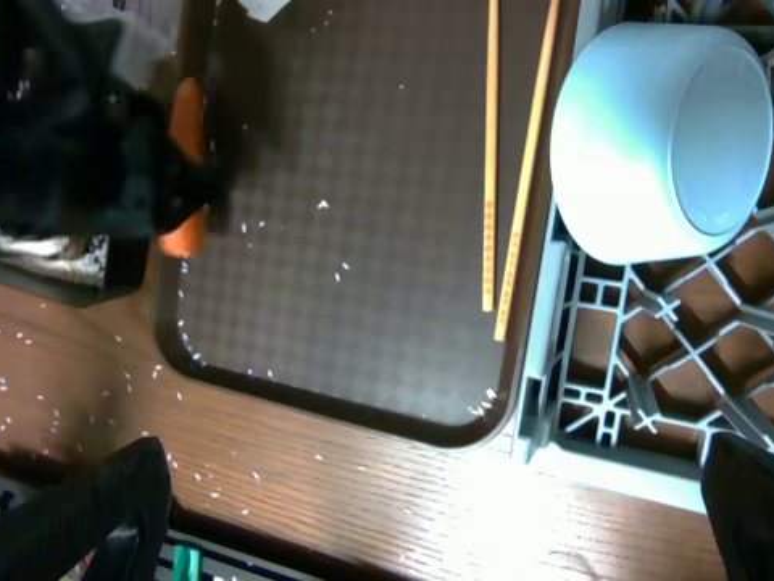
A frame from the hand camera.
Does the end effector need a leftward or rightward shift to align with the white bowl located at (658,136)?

right

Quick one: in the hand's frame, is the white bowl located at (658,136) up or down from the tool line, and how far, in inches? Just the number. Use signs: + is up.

1.6

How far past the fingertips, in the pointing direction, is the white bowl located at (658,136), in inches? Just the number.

5.6

